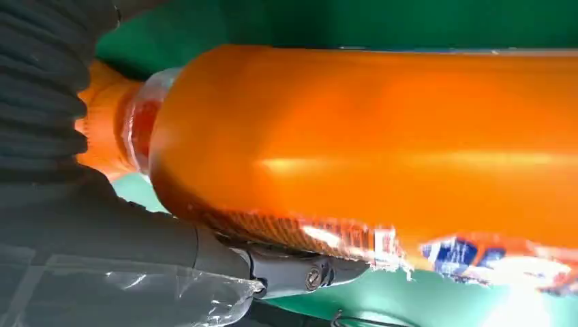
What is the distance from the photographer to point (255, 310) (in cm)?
61.8

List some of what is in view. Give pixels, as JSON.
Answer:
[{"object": "orange bottle", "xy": [382, 136]}]
